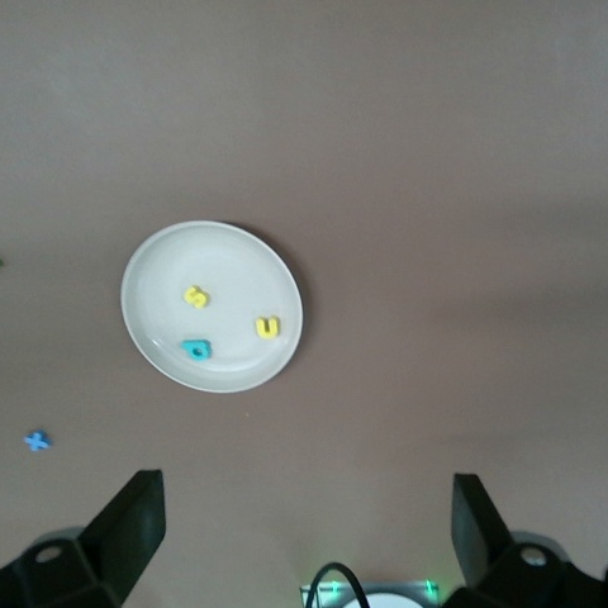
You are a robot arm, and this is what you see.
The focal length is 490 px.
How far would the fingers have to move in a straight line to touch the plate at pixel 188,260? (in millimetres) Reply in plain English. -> My estimate: 418 mm.
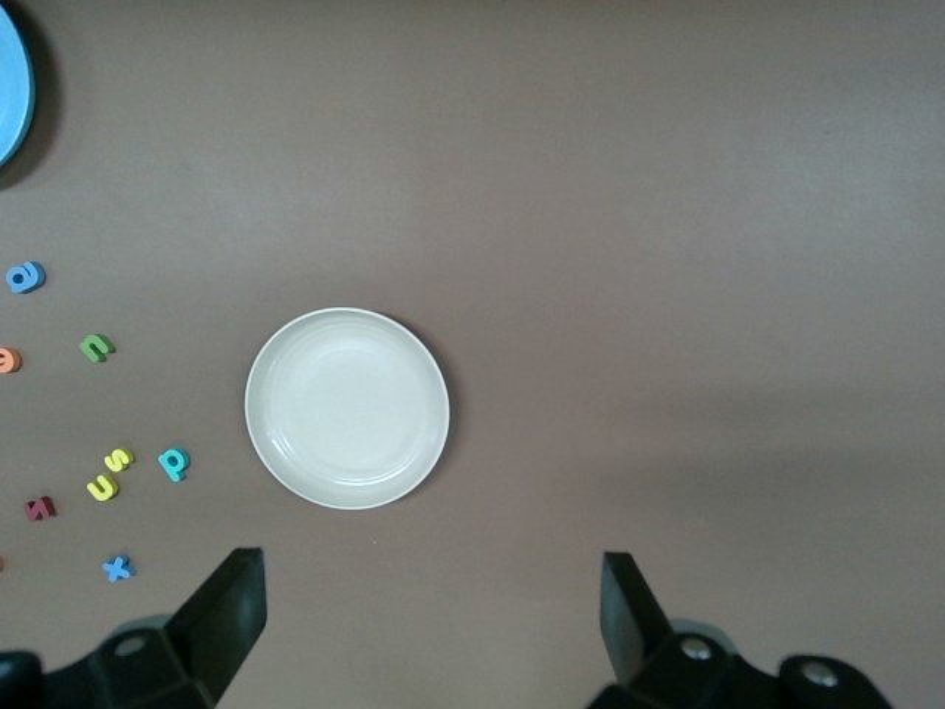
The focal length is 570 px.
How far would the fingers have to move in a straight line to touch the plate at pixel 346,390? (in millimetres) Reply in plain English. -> My estimate: 418 mm.
